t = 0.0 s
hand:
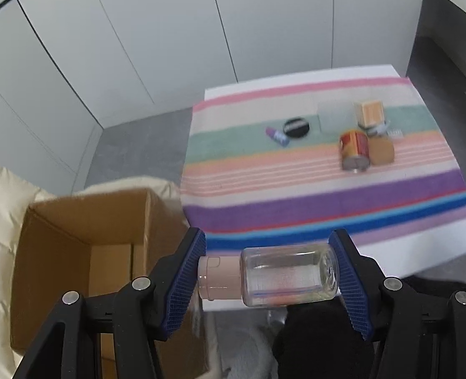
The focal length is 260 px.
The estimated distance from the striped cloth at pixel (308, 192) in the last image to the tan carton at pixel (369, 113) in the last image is 20.9 cm.
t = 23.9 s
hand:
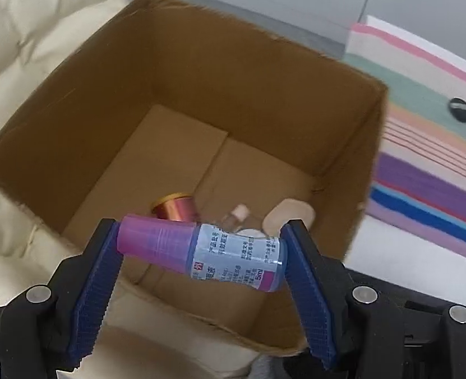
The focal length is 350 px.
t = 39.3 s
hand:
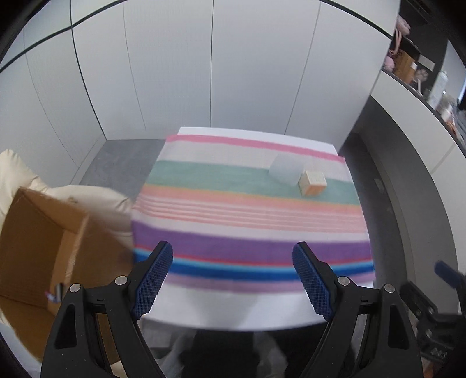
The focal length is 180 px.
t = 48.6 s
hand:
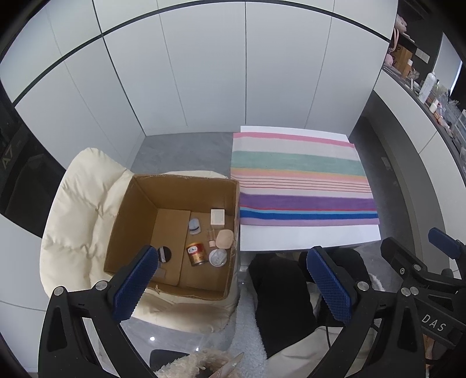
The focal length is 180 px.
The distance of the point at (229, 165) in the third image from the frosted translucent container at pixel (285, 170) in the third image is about 15.2 cm.
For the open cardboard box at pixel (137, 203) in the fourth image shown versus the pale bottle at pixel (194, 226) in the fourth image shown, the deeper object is the pale bottle.
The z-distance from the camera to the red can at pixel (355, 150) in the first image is 41.9 cm.
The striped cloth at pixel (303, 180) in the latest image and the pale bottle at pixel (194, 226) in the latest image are 41.1 cm apart.
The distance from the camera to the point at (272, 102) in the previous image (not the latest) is 88.4 cm.
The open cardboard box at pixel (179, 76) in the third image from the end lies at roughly 45.0 cm from the camera.
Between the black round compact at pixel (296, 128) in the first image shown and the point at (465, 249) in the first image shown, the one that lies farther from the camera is the black round compact at pixel (296, 128) in the first image shown.
